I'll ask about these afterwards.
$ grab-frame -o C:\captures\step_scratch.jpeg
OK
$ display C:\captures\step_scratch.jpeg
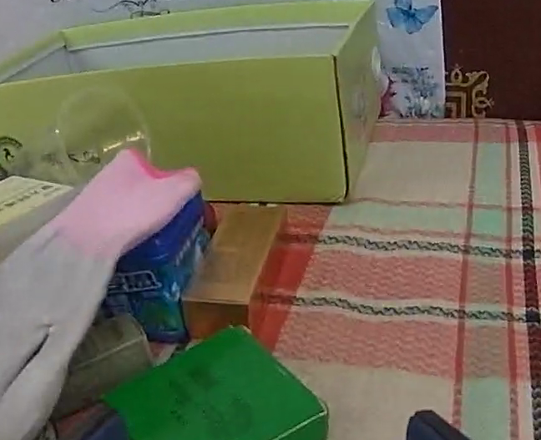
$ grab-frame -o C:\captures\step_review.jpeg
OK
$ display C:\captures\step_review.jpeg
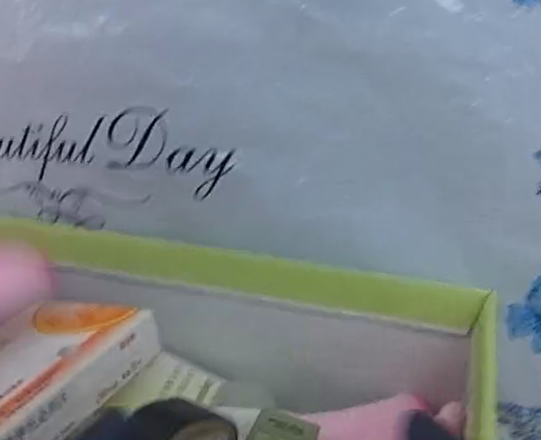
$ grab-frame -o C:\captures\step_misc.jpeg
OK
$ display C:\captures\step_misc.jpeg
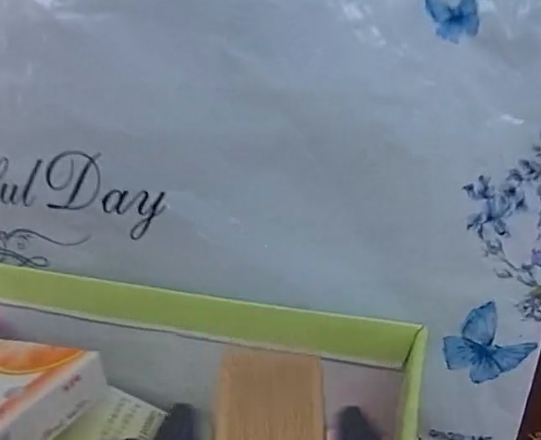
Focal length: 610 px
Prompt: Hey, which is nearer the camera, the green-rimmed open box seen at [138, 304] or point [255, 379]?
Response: Point [255, 379].

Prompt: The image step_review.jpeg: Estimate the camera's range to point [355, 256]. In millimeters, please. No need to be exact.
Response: About 242mm.

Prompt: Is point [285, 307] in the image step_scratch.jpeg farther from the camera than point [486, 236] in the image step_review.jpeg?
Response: Yes.

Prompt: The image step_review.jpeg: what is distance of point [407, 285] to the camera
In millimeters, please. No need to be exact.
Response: About 234mm.

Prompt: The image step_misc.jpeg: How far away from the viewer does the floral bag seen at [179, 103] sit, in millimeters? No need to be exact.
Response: About 229mm.

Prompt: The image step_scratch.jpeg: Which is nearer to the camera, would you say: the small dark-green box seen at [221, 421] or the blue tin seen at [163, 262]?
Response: The small dark-green box.

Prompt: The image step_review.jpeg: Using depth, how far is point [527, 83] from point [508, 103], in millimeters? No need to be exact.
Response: About 10mm.

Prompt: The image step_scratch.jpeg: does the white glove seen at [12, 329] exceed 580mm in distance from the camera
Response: No.

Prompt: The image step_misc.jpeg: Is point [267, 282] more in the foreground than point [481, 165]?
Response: No.

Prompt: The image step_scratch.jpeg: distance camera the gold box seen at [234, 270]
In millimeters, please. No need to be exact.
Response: About 278mm.

